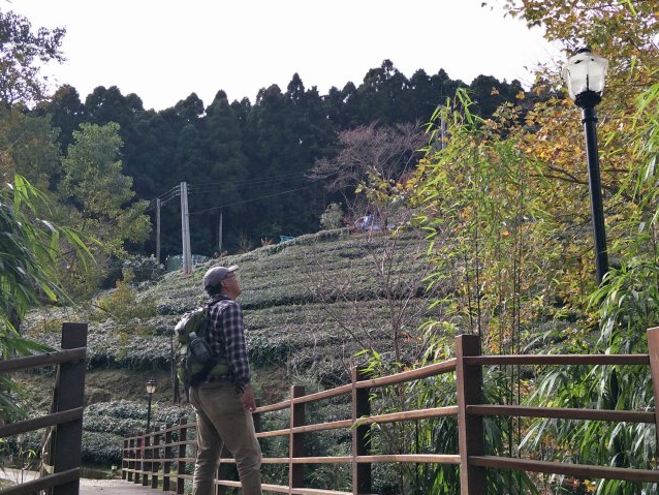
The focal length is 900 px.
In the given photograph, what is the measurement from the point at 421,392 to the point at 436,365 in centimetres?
119

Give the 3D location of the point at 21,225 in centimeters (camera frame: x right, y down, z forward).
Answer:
(-147, -10, 445)

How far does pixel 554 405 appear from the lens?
16.0 feet

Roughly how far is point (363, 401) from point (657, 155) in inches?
106

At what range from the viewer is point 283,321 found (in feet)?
105

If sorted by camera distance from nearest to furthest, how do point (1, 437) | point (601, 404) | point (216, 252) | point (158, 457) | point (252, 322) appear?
point (1, 437)
point (601, 404)
point (158, 457)
point (252, 322)
point (216, 252)

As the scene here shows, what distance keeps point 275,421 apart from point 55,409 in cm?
1506

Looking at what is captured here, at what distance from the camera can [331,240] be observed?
4190 centimetres

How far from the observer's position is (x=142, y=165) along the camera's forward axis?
54826 mm

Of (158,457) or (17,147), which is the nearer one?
(158,457)

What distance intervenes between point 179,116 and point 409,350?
1818 inches

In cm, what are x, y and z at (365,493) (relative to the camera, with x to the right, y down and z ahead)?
(24, 162, 593)

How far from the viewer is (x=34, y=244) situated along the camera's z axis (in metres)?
4.53

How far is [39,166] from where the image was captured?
1118 inches

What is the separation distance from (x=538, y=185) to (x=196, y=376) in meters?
3.82

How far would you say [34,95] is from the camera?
26059 mm

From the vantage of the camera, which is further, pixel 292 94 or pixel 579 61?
pixel 292 94

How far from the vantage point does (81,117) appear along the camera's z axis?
2153 inches

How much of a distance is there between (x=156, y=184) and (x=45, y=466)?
49.7 metres

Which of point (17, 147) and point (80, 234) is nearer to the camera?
point (80, 234)

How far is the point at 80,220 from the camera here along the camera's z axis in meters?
30.2

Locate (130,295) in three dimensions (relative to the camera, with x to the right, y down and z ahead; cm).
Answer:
(-624, 151, 2907)

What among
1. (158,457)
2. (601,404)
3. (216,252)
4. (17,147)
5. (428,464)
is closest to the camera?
(601,404)
